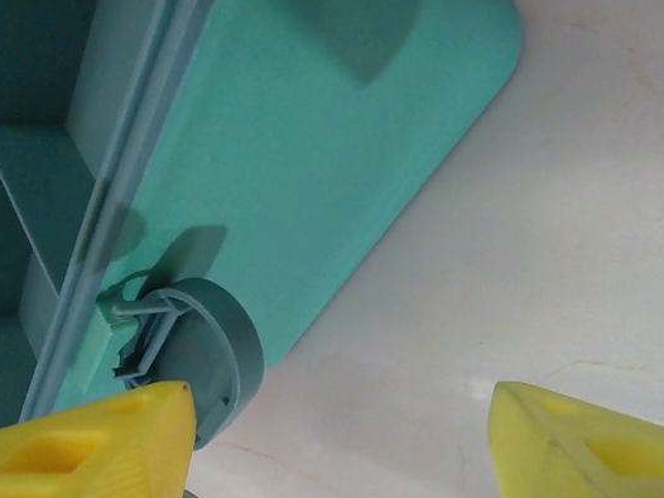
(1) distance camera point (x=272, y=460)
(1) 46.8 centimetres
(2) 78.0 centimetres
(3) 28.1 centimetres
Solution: (3) 28.1 centimetres
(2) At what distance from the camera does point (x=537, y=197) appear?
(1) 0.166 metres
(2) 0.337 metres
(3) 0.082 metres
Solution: (1) 0.166 metres
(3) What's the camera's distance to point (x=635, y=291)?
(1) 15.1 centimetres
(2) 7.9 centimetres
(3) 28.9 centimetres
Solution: (1) 15.1 centimetres
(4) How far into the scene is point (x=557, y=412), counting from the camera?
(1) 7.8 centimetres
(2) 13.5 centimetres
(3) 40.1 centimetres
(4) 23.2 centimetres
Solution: (1) 7.8 centimetres
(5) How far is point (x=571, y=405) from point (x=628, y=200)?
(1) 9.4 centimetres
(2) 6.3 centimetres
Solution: (1) 9.4 centimetres
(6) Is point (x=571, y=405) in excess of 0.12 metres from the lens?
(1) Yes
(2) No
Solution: (2) No
